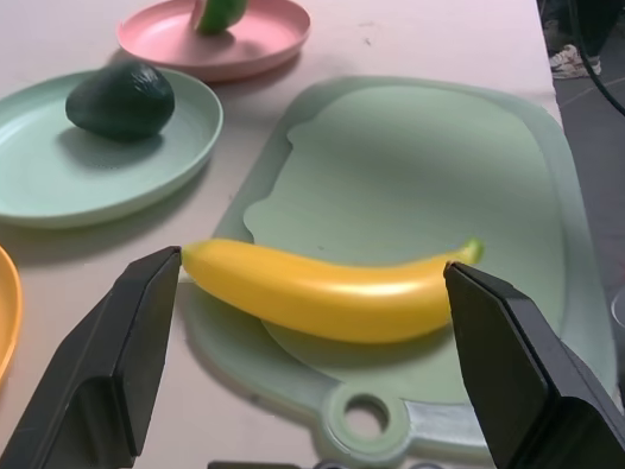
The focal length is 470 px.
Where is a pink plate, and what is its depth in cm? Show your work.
Pixel: (270, 33)
Edges: (119, 42), (307, 35)
Apparent span = sqrt((307 - 119)^2 + (42 - 35)^2) = 188 px
Actual span: about 18.2 cm
Depth = focal length * actual span / apparent span = 470 * 18.2 / 188 = 45.5 cm
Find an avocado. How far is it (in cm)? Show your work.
Pixel: (125, 102)
Edges: (71, 120), (170, 87)
Apparent span = sqrt((170 - 71)^2 + (120 - 87)^2) = 104 px
Actual span: about 7.9 cm
Depth = focal length * actual span / apparent span = 470 * 7.9 / 104 = 35.7 cm
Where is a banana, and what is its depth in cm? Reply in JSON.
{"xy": [358, 304], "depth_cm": 20.3}
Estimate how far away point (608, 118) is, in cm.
169.9
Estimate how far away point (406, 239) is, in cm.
27.1
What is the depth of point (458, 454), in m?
0.18
